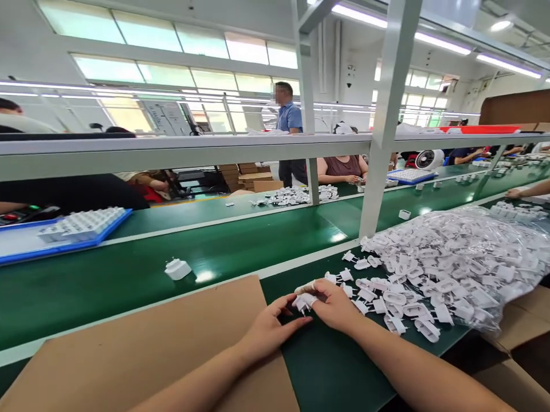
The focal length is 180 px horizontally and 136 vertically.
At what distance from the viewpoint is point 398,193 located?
1.162 meters

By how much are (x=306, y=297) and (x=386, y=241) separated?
0.293 m

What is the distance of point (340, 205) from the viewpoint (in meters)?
0.943

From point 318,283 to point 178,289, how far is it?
44.2cm

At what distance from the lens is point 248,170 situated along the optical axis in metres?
3.369

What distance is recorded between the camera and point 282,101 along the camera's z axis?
6.541ft

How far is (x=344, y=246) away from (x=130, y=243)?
74.8cm

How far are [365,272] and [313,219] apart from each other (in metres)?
0.440

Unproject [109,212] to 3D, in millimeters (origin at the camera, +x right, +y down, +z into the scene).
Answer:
(-698, 43, 1042)

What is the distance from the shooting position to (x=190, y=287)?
0.619 m

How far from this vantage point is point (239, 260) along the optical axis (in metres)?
0.733

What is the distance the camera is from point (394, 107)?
0.326 m

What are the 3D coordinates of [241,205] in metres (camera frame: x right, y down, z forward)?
(-0.173, 0.000, 1.119)

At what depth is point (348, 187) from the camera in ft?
3.858

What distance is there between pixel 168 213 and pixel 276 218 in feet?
2.028

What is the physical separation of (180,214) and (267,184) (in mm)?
897

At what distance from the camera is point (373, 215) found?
504mm

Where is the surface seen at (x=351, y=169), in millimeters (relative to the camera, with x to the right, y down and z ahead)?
(593, -388, 1305)
